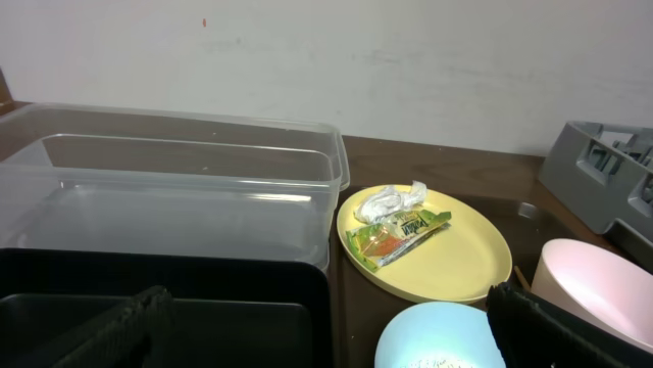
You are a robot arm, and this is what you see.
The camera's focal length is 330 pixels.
### In this photo, is the gripper on the right or the left side of the light blue bowl at (439, 331)?
Left.

### Along the camera's axes, how far is it from the round yellow plate at (450, 270) to the light blue bowl at (439, 331) in each of left/right, up/down and forward/back?
Left 4.1cm / down 2.4cm / back 8.9cm.

